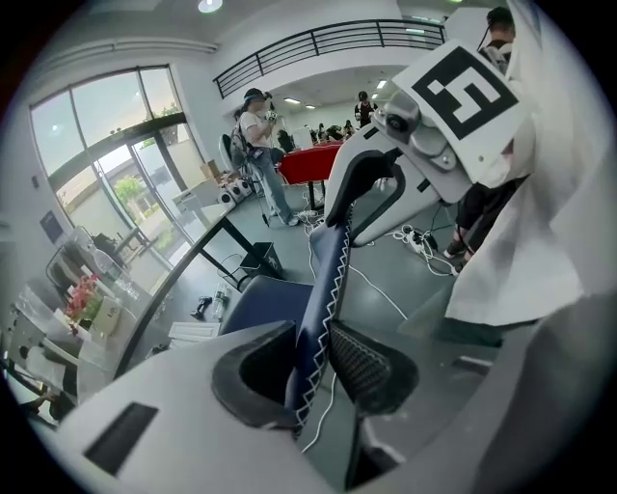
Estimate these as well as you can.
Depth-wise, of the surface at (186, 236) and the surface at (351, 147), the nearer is the surface at (351, 147).
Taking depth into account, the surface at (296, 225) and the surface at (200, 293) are 133.2 centimeters apart.
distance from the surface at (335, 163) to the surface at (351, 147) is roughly 2.2 centimeters
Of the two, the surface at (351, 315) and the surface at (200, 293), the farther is the surface at (200, 293).
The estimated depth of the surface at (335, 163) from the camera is 13.2 centimeters.
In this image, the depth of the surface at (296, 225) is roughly 174.7 centimeters.
